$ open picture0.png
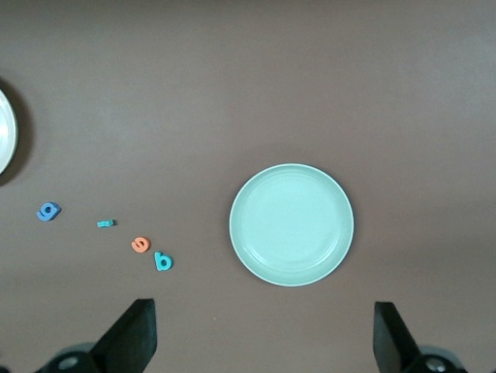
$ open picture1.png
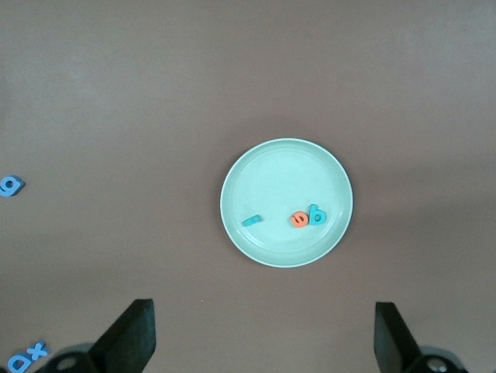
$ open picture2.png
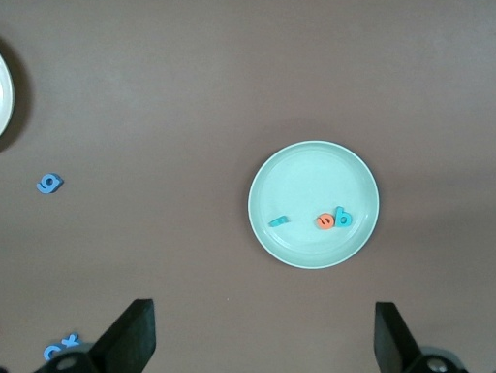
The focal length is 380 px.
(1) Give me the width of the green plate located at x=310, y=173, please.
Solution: 0.201 m
